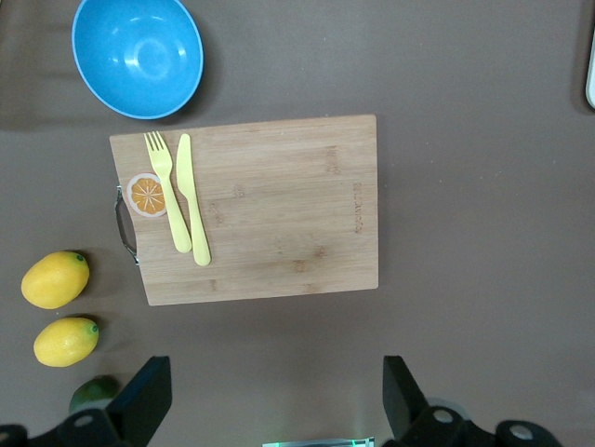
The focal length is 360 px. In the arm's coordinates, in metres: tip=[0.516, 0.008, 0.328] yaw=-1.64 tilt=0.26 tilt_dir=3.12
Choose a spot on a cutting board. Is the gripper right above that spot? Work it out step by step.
Cutting board: at (288, 188)
Going straight down, the gripper lands at: (289, 191)
Offset right in the picture ~ 0.000 m
Offset up in the picture ~ 0.004 m
Picture right, in the arm's axes = (cos(yaw), sin(yaw)) = (cos(-1.64), sin(-1.64)) = (-0.069, -0.998)
Picture up, in the arm's axes = (-sin(yaw), cos(yaw)) = (0.998, -0.069)
Move = offset right * picture right + offset up * picture up = 0.000 * (-0.069, -0.998) + 0.004 * (0.998, -0.069) = (0.004, 0.000) m
Target = tip + move = (0.516, 0.008) + (0.004, 0.000) = (0.520, 0.008) m
Distance to move = sqrt(0.004**2 + 0.000**2) = 0.004 m
Lined up (within 0.02 m)? 0.004 < 0.02, so yes
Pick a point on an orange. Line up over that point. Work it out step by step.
Orange: at (145, 193)
Going straight down, the gripper lands at: (289, 191)
Offset right in the picture ~ -0.182 m
Offset up in the picture ~ 0.003 m
Picture right, in the arm's axes = (cos(yaw), sin(yaw)) = (cos(-1.64), sin(-1.64)) = (-0.069, -0.998)
Picture up, in the arm's axes = (-sin(yaw), cos(yaw)) = (0.998, -0.069)
Move = offset right * picture right + offset up * picture up = -0.182 * (-0.069, -0.998) + 0.003 * (0.998, -0.069) = (0.016, 0.181) m
Target = tip + move = (0.516, 0.008) + (0.016, 0.181) = (0.532, 0.189) m
Distance to move = sqrt(0.016**2 + 0.181**2) = 0.182 m
Lined up already (within 0.02 m)? 0.182 >= 0.02, so no
